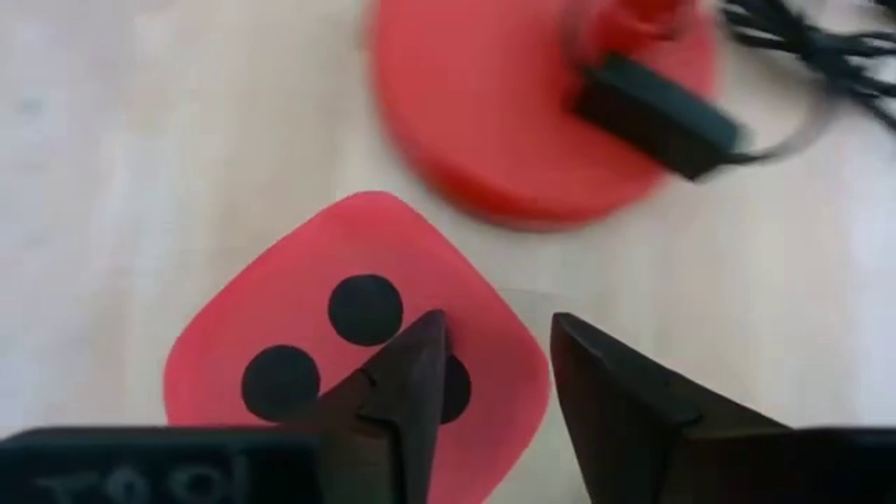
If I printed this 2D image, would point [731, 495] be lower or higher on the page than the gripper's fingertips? Point [731, 495] is lower in the 2D image.
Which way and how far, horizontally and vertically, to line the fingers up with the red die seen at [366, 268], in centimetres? 3.4cm left and 1.0cm up to line up with the red die seen at [366, 268].
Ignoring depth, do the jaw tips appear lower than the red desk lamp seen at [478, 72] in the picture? Yes.
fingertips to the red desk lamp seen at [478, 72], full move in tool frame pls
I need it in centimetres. Estimate: 0.3cm left, 5.9cm up and 5.0cm forward.
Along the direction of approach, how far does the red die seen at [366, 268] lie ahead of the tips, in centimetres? 1.6cm forward.
